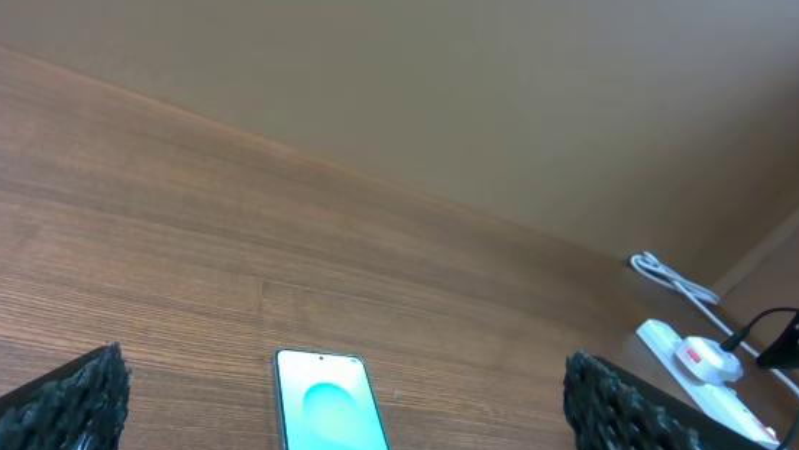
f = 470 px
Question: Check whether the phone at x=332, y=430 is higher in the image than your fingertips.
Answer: no

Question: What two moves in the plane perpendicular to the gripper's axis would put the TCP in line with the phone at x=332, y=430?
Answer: left: 0.6 inches / down: 7.0 inches

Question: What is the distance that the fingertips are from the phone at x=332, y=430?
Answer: 8.7 inches

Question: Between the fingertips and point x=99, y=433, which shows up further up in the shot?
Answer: the fingertips

